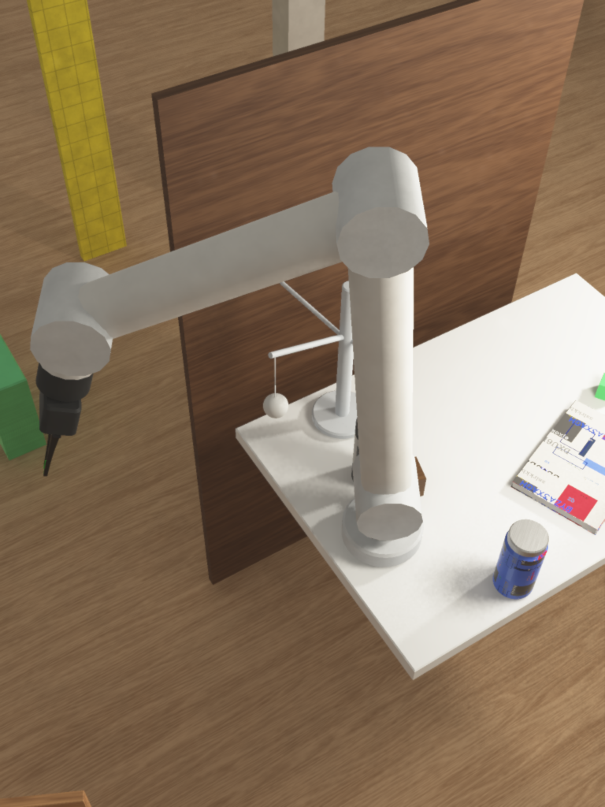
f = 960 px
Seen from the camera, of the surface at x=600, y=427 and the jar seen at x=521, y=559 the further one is the surface at x=600, y=427.
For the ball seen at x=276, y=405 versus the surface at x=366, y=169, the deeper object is the ball seen at x=276, y=405.
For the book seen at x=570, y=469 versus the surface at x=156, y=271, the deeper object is the book seen at x=570, y=469.
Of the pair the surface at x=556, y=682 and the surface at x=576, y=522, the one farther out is the surface at x=556, y=682.
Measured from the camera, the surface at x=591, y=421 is 1.69 meters away.
